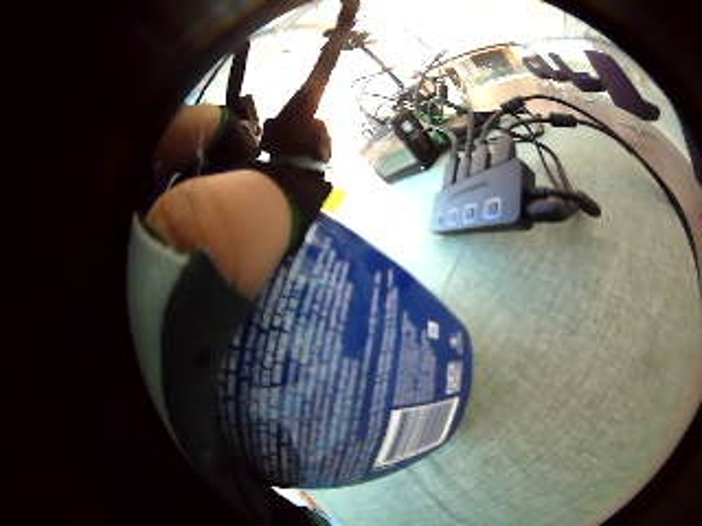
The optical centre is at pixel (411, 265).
Prompt: Quick one: depth of pixel (466, 349)?
(1) 0.102m (2) 0.180m
Response: (1) 0.102m

Prompt: Can you tell how far pixel (437, 259) is from the camera?
(1) 0.156m (2) 0.104m
Response: (1) 0.156m

Prompt: Could you check if pixel (424, 268) is closer to the camera than 0.095m?
(1) No (2) Yes
Response: (1) No

Prompt: How far off is pixel (531, 364) from whoever took this picture?
(1) 0.016m (2) 0.034m (3) 0.159m (4) 0.074m
Response: (4) 0.074m

Prompt: Quick one: depth of pixel (450, 307)?
(1) 0.072m (2) 0.126m (3) 0.219m (4) 0.042m
Response: (2) 0.126m

Prompt: Not the pixel distance, the real one: how far is pixel (450, 307) from pixel (437, 259)?
(1) 0.026m (2) 0.047m
Response: (2) 0.047m

